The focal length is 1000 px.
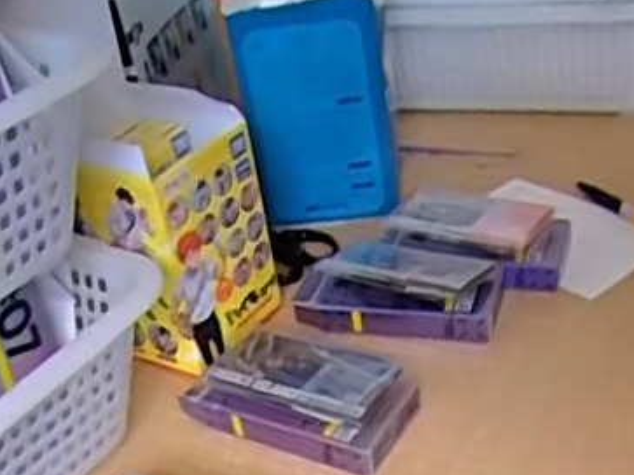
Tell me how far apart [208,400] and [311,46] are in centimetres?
26.3

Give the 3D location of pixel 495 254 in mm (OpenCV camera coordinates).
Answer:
(116, 11, 650)

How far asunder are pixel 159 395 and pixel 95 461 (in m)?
0.079

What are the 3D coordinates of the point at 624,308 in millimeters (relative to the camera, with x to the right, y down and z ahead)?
(193, 45, 626)

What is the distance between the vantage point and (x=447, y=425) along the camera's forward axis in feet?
1.791

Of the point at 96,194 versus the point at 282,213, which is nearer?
the point at 96,194

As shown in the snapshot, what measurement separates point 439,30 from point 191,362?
1.296 ft

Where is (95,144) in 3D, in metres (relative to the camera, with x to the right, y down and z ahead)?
(-0.122, -0.051, 0.553)

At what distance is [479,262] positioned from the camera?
63.4cm

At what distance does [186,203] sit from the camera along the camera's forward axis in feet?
1.893

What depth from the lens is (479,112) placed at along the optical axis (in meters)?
0.910

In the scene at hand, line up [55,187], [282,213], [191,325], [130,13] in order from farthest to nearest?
1. [282,213]
2. [130,13]
3. [191,325]
4. [55,187]

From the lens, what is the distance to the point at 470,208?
2.224 feet

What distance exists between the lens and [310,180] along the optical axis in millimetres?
758

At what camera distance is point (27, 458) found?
0.488m

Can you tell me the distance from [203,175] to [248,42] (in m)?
0.156

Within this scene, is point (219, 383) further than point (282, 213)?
No

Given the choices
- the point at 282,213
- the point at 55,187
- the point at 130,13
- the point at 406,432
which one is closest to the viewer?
the point at 55,187

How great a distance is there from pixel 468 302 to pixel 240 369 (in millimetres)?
144

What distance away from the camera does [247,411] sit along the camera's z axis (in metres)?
0.549

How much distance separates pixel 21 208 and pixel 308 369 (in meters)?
0.184

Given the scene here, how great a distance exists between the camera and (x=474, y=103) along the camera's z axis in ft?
2.965
